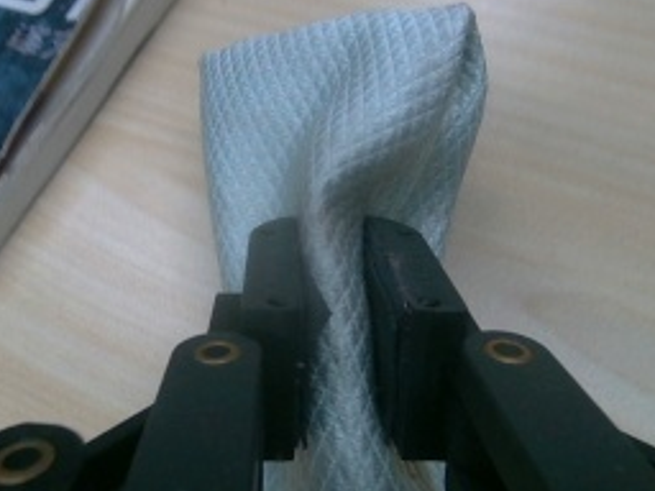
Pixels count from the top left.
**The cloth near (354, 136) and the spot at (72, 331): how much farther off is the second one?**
about 40 mm

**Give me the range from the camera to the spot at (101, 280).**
about 142 mm

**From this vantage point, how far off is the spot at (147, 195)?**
about 152 mm

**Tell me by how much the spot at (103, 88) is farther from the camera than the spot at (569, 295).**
about 25 mm

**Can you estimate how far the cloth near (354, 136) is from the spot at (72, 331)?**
about 89 mm

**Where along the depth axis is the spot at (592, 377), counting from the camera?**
about 131 mm

